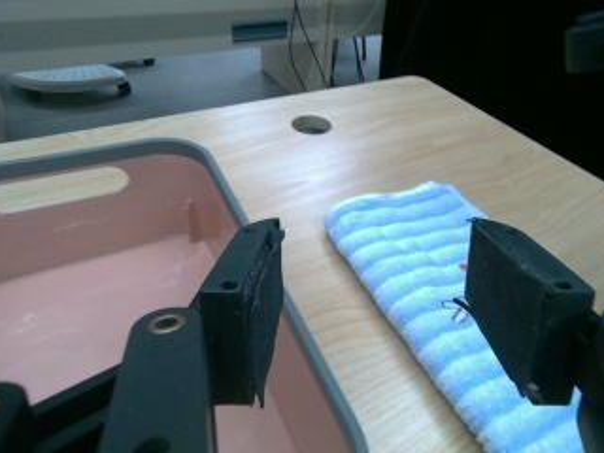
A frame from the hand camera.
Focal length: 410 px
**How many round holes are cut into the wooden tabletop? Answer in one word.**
One

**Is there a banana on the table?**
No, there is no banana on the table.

**For my depth test, please say which of the towel at (404, 234) and pixel (227, 352) is the farther object.**
the towel at (404, 234)

**How distant is pixel (265, 155) from the towel at (404, 234) in mm?**
188 millimetres

**distance from camera to pixel (223, 61) in mm?**
2122 millimetres

**What's the distance from my viewpoint to pixel (265, 155) in mm?**
449 millimetres

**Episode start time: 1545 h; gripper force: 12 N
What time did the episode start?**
1545 h

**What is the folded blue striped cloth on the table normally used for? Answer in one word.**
Drying

